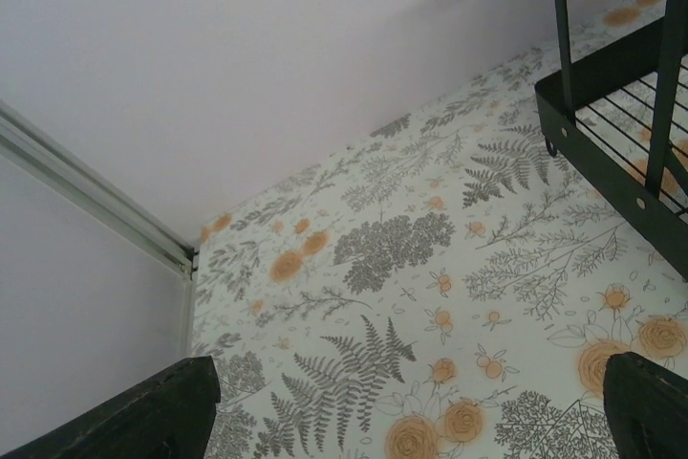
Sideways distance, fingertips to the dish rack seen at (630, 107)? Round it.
right by 22 centimeters

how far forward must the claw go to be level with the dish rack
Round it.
34 centimeters

